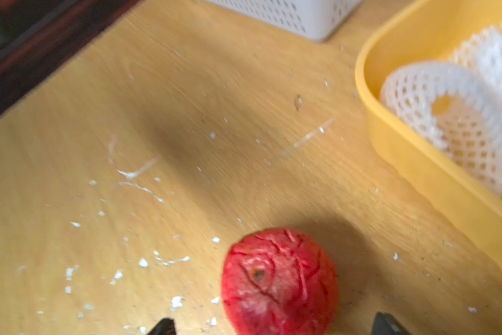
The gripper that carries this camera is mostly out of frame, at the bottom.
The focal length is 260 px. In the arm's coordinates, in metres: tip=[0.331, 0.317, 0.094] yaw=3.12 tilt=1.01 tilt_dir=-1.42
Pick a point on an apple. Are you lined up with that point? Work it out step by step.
Apple: at (278, 295)
Spot straight below the gripper: (287, 332)
Gap right in the image ≈ -0.002 m
Gap up in the image ≈ 0.014 m
Image right, in the arm's axes = (cos(yaw), sin(yaw)) = (cos(3.12), sin(3.12)) = (-1.000, 0.022)
Image up, in the arm's axes = (-sin(yaw), cos(yaw)) = (-0.022, -1.000)
Move = gap right × image right + gap up × image up = -0.002 × (-1.000, 0.022) + 0.014 × (-0.022, -1.000) = (0.002, -0.014) m
New position = tip + move = (0.331, 0.317) + (0.002, -0.014) = (0.333, 0.303) m
Length of the move = √(0.002² + (-0.014)²) = 0.014 m
Lined up (within 0.02 m)? 0.014 < 0.02, so yes
